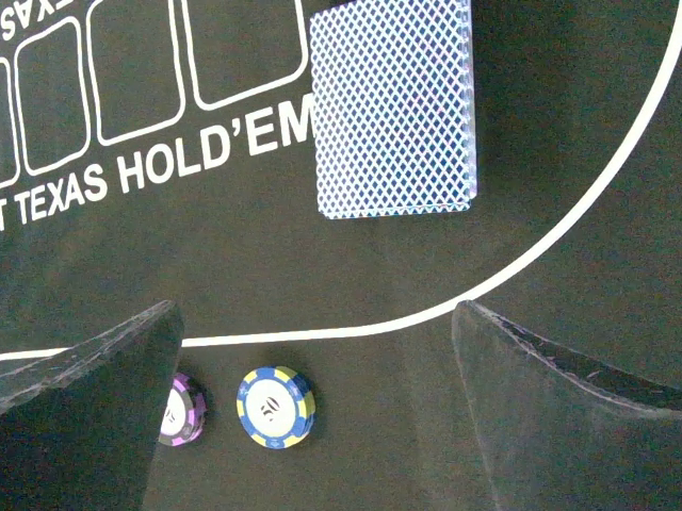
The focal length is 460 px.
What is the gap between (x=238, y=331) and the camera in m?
0.240

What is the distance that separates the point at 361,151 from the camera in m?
0.192

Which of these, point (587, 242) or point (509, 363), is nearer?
point (509, 363)

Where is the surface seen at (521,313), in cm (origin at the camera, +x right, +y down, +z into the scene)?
(7.1, 2.3, 18.5)

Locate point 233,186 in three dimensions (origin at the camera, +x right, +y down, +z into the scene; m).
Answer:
(-0.056, -0.036, 0.239)

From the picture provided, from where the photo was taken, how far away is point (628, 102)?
0.556 ft

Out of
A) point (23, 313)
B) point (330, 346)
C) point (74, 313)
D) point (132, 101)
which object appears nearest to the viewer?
point (330, 346)

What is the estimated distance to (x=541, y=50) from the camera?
18.0 cm

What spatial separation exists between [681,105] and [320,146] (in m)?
0.132

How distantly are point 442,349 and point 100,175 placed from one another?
229 mm

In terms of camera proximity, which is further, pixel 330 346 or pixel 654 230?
pixel 330 346

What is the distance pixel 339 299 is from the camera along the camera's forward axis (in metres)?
0.216

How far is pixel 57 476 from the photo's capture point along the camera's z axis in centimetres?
7.7

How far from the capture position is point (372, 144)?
0.190 metres

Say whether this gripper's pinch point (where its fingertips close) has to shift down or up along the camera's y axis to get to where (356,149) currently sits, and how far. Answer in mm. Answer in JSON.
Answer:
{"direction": "up", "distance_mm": 62}

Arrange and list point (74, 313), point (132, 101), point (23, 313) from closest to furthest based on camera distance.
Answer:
point (132, 101)
point (74, 313)
point (23, 313)

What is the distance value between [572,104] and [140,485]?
0.191 meters

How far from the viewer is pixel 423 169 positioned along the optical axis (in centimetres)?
18.3

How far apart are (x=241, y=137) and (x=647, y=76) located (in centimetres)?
17.5

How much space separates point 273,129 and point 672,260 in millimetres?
176

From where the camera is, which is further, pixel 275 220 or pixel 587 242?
pixel 275 220

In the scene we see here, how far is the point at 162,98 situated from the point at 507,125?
0.188 m

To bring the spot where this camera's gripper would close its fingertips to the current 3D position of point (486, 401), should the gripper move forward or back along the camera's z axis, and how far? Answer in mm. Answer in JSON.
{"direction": "back", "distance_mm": 29}

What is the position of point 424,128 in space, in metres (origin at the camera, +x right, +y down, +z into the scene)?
(0.033, -0.050, 0.183)

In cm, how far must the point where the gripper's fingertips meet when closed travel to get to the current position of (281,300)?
8.3

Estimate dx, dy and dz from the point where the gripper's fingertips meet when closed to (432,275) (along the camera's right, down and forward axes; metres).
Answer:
(0.047, -0.010, 0.050)

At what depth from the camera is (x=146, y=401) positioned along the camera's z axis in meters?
0.117
